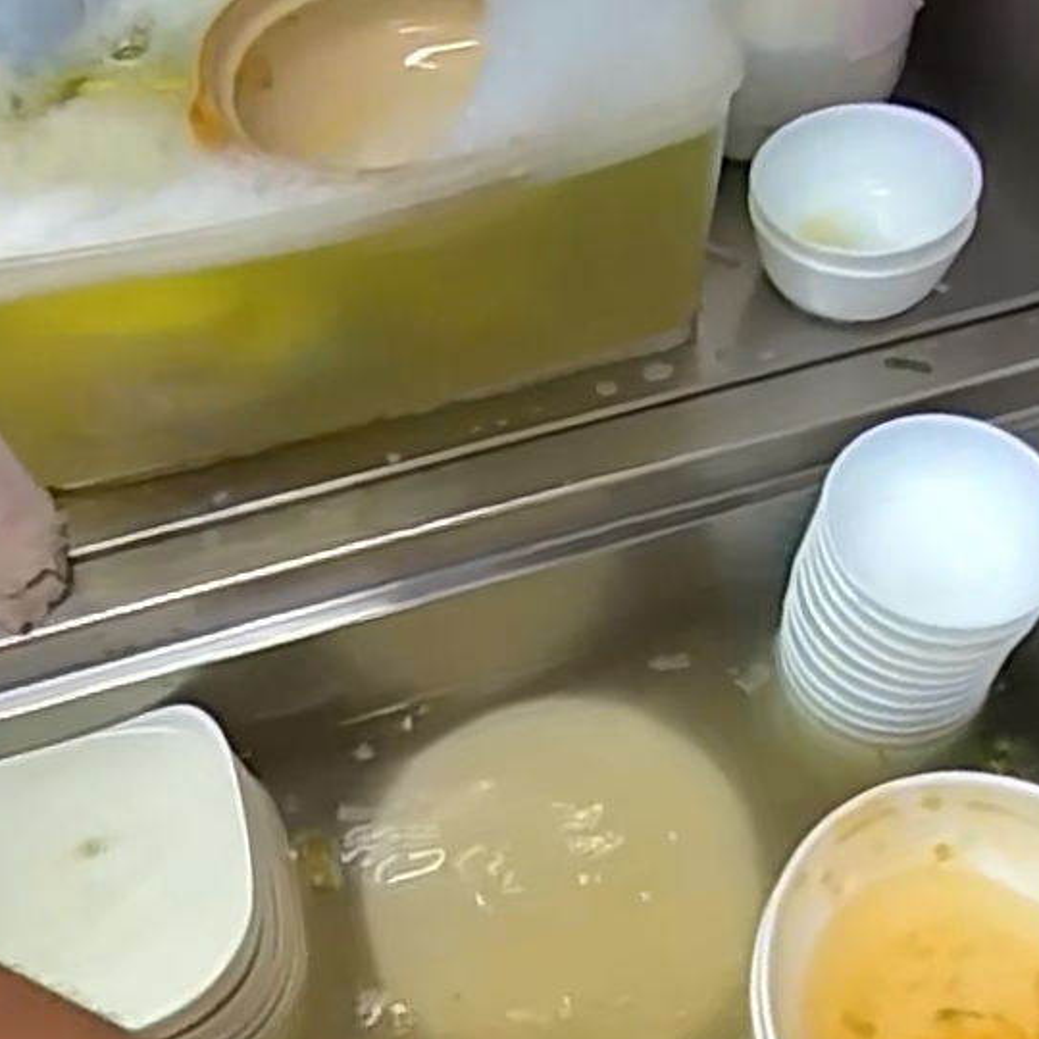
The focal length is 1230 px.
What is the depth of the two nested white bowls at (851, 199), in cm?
61.6
